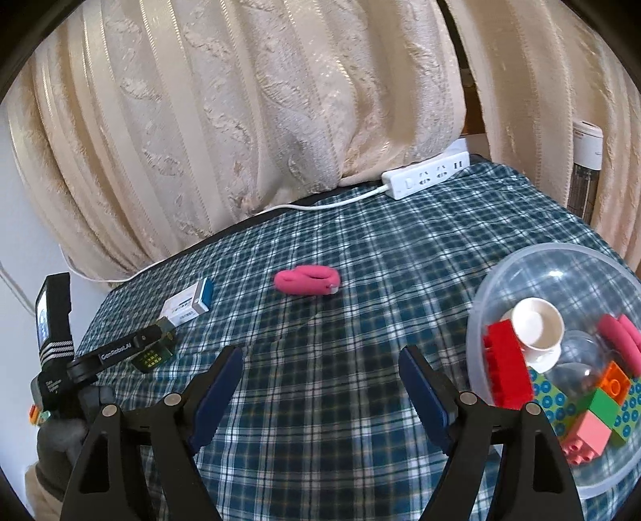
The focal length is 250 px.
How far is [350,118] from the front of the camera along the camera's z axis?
14.28 inches

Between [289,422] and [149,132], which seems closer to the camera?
[289,422]

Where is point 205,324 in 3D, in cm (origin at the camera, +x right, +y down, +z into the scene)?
(-16.2, 5.8, 31.3)

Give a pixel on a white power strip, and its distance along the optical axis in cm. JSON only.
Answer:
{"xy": [426, 178], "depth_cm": 37.0}

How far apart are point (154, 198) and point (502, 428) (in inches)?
25.61

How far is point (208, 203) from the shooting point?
495 millimetres

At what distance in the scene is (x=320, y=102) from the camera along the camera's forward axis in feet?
1.061

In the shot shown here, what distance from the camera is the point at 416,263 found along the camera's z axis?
0.261 meters

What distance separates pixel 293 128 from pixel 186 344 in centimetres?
36.1

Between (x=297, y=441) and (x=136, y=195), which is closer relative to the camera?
(x=297, y=441)

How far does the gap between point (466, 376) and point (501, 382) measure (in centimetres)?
5.1

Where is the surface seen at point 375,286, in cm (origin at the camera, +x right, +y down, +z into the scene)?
(5.6, 0.5, 25.8)

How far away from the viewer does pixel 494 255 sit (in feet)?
0.728

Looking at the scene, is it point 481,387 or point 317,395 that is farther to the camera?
point 317,395

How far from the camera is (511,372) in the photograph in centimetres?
10.6

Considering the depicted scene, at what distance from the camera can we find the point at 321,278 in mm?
279

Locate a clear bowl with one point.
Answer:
[521, 265]

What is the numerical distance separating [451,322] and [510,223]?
0.601ft

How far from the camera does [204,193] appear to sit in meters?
0.477

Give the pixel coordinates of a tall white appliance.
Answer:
(582, 169)
